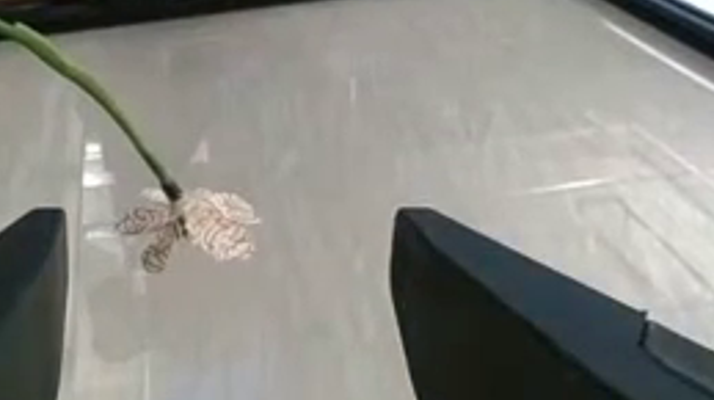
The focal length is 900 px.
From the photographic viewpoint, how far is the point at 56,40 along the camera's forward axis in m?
0.708

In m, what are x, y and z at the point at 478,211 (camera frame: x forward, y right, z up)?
(0.468, 0.057, -0.004)

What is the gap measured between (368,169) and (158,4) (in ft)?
1.058

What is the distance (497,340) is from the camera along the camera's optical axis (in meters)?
0.088

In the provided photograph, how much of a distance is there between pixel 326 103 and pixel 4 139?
207mm

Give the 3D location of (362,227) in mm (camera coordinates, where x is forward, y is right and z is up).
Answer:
(452, 1, -13)

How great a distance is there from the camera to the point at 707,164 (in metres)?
0.509

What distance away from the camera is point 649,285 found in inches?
16.37

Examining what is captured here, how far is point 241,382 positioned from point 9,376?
0.944ft

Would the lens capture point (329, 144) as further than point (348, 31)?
No

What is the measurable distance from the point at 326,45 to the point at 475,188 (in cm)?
23.3

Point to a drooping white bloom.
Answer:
[191, 227]

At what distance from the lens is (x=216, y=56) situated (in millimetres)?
663

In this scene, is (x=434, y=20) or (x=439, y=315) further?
(x=434, y=20)

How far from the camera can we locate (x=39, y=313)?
84 millimetres

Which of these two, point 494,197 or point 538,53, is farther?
point 538,53

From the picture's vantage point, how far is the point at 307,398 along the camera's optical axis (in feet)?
1.145

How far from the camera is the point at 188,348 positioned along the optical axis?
37.1 centimetres
